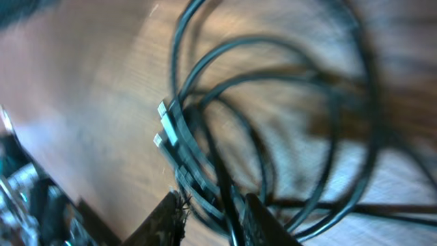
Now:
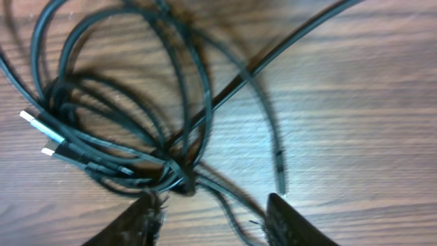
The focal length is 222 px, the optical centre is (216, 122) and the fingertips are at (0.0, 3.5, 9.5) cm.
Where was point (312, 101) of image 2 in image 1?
out of view
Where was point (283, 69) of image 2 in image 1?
out of view
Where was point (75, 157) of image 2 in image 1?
[175, 156]
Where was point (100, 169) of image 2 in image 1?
[187, 176]
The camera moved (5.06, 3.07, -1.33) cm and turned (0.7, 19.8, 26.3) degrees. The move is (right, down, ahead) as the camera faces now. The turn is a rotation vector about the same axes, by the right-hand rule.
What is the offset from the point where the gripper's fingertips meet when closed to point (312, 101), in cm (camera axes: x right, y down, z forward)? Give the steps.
Match in image 1: out of view, so can't triangulate
Estimated depth ~ 12.8 cm
Right of the camera = (x - centre x) * depth / focal length = (312 - 216) * 12.8 / 222 = 5.5 cm
Down from the camera = (y - centre y) * depth / focal length = (101 - 122) * 12.8 / 222 = -1.2 cm
Offset = (right, down, depth) - fingertips = (5.5, -1.2, 12.8) - (0.0, 3.5, 9.5) = (5.5, -4.7, 3.3) cm
Would closing now pinch that exact spot? no
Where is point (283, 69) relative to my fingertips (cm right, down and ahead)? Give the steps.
Match in image 1: out of view, so can't triangulate
Estimated depth ~ 12.0 cm
Right of the camera = (x - centre x) * depth / focal length = (283 - 216) * 12.0 / 222 = 3.6 cm
Down from the camera = (y - centre y) * depth / focal length = (69 - 122) * 12.0 / 222 = -2.9 cm
Offset = (right, down, depth) - fingertips = (3.6, -2.9, 12.0) - (0.0, 3.5, 9.5) = (3.6, -6.4, 2.5) cm
Would closing now pinch that exact spot? no
